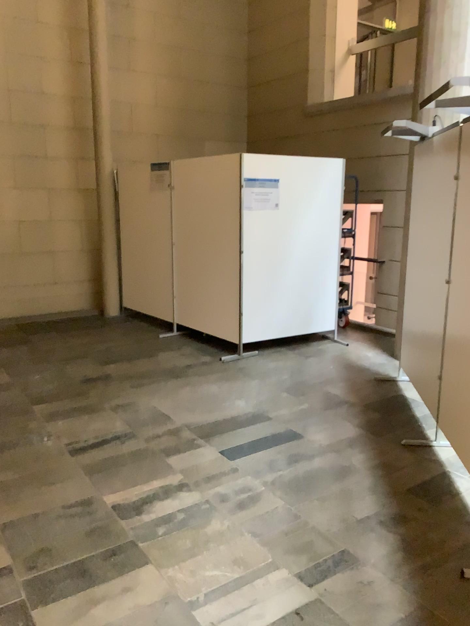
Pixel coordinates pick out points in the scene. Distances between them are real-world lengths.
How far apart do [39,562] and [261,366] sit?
2.84m

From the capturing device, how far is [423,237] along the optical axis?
3535 mm

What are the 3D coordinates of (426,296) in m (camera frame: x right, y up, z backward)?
(1.28, 0.10, -3.54)

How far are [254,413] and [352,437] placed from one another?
0.73 m

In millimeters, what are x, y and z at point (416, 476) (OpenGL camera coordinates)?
(1006, -926, -2930)

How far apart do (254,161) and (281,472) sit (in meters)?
3.05

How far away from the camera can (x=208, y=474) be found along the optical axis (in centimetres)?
294

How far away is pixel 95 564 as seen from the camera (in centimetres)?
222

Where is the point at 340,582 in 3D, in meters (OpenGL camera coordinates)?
(0.42, -1.10, -2.12)

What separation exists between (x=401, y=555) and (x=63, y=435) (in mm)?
2146

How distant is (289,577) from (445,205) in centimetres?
236

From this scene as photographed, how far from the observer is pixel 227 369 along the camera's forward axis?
470cm

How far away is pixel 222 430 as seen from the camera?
350 cm

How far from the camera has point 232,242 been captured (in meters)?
4.95

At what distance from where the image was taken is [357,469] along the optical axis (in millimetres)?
3002

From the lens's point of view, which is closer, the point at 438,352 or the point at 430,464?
the point at 430,464

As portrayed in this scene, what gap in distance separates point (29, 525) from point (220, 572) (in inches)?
37.8

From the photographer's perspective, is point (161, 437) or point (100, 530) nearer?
point (100, 530)

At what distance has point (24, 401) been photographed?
3930mm

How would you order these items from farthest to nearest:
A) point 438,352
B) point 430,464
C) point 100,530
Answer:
point 438,352
point 430,464
point 100,530

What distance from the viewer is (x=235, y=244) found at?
16.1 feet

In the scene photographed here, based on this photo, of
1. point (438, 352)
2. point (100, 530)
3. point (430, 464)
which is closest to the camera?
point (100, 530)
